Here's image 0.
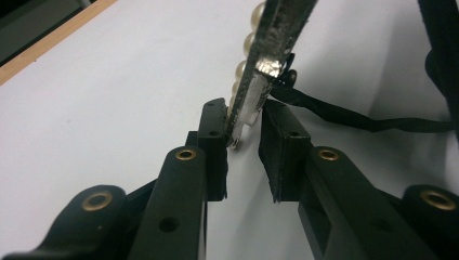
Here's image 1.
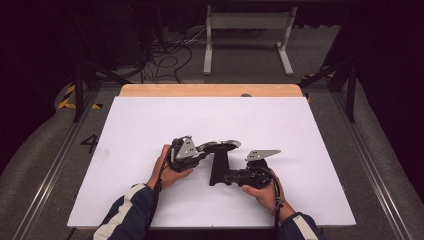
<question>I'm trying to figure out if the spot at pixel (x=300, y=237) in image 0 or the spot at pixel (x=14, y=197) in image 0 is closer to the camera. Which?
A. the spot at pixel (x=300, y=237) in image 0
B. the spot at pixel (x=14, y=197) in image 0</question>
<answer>A</answer>
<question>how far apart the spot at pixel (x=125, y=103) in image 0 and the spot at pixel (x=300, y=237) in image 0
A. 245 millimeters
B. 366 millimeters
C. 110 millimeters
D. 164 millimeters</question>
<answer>D</answer>
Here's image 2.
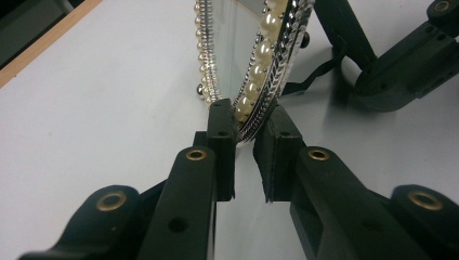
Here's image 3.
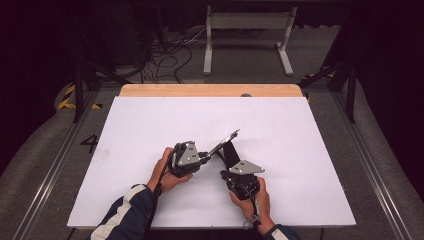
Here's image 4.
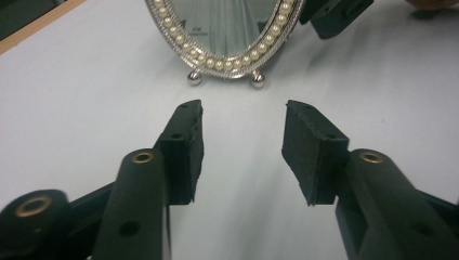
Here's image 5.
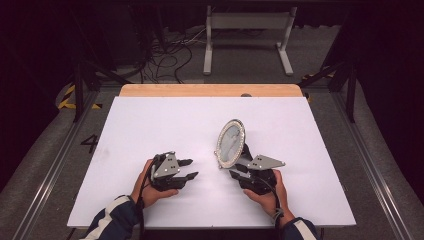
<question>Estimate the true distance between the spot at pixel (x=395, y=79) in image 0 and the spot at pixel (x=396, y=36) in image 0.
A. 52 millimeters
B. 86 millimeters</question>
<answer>A</answer>
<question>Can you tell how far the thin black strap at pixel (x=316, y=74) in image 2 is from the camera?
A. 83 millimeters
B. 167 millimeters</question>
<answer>B</answer>
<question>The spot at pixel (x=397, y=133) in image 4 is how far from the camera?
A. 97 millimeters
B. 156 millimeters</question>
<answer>B</answer>
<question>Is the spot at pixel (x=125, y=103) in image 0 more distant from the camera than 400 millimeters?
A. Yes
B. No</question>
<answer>B</answer>
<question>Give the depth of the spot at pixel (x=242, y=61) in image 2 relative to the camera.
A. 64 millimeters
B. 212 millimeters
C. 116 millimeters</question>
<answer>C</answer>
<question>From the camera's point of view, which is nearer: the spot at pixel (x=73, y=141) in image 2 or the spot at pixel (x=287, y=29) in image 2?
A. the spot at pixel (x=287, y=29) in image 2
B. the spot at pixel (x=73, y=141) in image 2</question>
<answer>A</answer>
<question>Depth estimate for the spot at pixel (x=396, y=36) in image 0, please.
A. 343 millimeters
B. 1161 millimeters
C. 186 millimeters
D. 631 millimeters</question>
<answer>C</answer>
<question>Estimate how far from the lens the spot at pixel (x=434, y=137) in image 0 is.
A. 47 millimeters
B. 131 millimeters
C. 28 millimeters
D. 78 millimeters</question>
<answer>B</answer>
